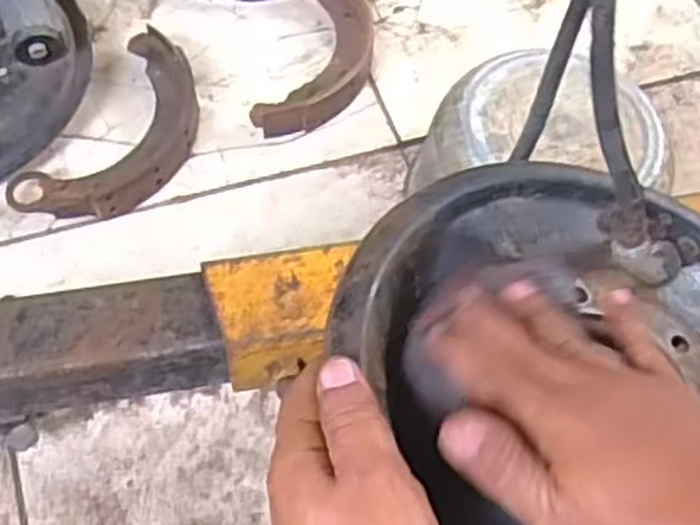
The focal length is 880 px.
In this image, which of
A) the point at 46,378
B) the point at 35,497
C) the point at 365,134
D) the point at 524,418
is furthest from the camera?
the point at 365,134

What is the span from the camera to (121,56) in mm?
878

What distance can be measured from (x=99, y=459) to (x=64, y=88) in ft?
1.166

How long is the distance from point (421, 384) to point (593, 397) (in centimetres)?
7.8

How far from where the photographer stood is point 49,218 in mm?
787

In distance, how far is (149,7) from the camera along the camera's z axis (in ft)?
3.043

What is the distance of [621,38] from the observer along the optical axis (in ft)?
3.188

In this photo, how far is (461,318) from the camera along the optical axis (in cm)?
40.7

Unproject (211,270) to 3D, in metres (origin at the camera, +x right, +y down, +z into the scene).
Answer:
(-0.094, 0.005, 0.596)

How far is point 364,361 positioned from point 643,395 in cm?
11.7

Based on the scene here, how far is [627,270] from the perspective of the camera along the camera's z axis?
462mm

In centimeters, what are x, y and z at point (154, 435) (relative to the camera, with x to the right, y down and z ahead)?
(-15.6, 13.9, 70.4)

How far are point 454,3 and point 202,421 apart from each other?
1.738 feet

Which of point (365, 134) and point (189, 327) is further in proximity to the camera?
point (365, 134)

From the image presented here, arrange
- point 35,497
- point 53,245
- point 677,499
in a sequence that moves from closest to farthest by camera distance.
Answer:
point 677,499 < point 35,497 < point 53,245

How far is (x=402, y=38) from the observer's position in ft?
3.039

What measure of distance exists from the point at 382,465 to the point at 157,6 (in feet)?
2.386

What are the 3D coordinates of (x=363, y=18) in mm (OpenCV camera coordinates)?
(14, -250, 899)

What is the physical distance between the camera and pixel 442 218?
44.5 cm

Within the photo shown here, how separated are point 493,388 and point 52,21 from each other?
62.1 centimetres

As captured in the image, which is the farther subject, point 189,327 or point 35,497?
point 35,497

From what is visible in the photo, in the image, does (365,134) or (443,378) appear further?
(365,134)

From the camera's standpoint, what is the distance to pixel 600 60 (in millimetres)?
394
